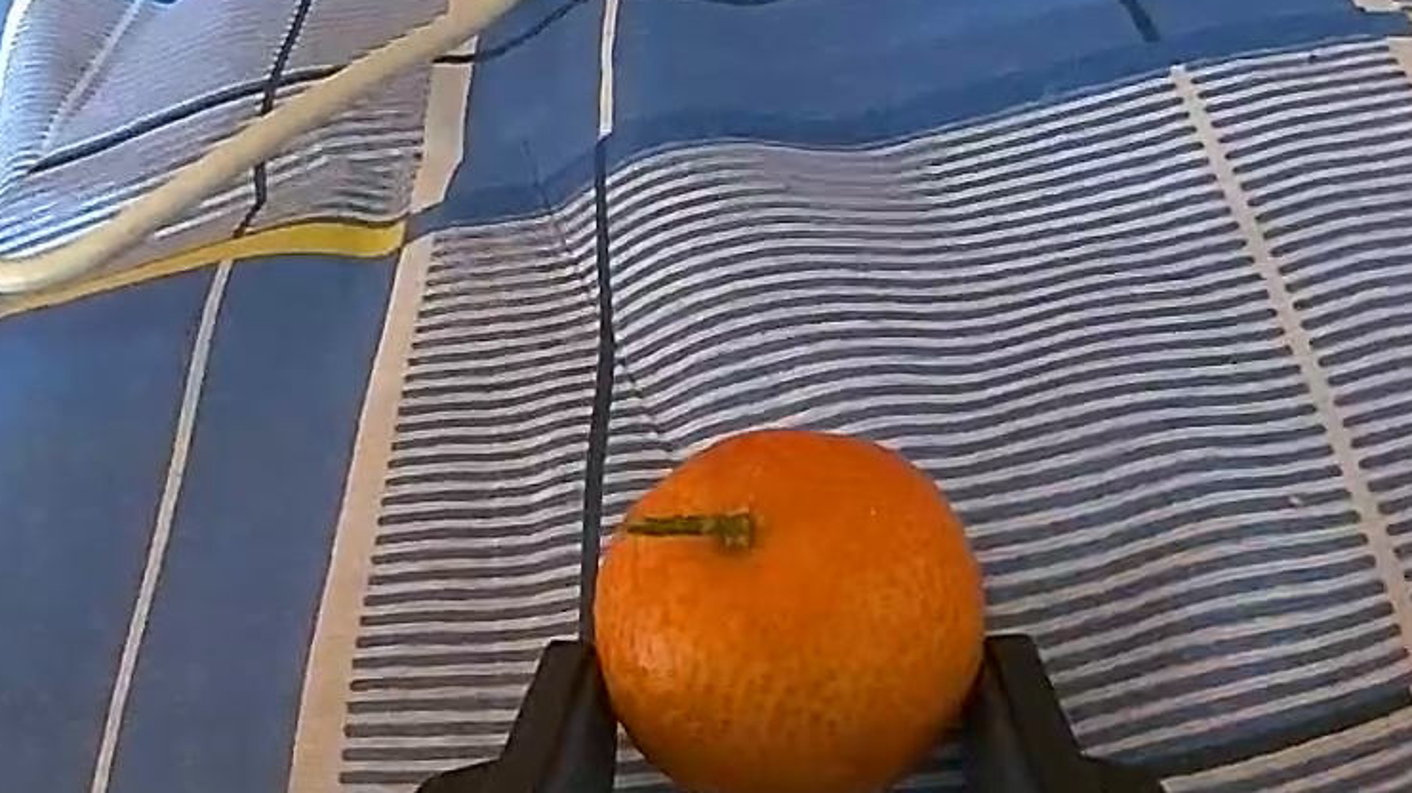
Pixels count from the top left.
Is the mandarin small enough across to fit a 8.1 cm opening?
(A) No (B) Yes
B

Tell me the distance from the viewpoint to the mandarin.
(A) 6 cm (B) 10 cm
B

